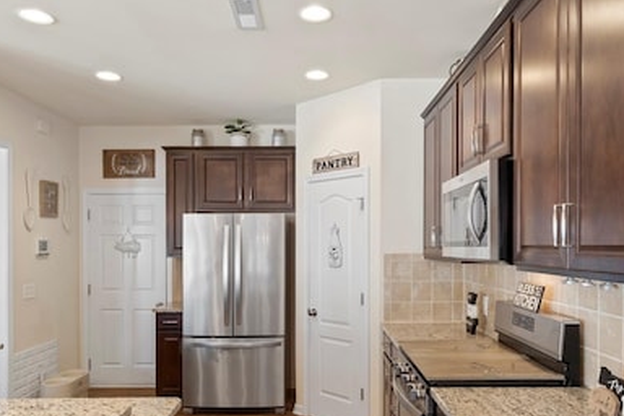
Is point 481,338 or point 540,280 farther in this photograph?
point 481,338

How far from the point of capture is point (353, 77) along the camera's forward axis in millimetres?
4016

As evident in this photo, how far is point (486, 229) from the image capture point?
2.11 metres

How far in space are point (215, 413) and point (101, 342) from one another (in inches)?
65.8

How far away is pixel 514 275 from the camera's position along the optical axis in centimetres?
295

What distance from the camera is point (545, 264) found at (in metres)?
1.71

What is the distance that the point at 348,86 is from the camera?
4.28m

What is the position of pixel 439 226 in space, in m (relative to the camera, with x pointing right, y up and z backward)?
(0.77, -0.12, -3.23)

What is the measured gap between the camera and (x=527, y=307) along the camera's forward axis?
2.59 meters

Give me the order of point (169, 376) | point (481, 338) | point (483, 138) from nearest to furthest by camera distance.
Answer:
1. point (483, 138)
2. point (481, 338)
3. point (169, 376)

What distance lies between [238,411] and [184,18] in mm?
3303

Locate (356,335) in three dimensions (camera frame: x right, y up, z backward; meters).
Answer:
(0.35, -1.01, -4.16)

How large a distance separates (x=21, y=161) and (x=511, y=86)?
4.07m

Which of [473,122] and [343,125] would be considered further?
[343,125]

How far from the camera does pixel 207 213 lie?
197 inches

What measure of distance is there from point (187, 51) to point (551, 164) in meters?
2.55

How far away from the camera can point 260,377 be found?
4.65 meters

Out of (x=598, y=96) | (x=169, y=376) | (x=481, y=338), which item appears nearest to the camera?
(x=598, y=96)

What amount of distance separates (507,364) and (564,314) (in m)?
0.33

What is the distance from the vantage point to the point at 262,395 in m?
4.64

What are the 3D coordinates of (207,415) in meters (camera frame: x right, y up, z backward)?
(-0.92, -1.83, -4.64)

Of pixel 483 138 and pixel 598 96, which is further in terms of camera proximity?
pixel 483 138

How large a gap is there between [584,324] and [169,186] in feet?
13.1
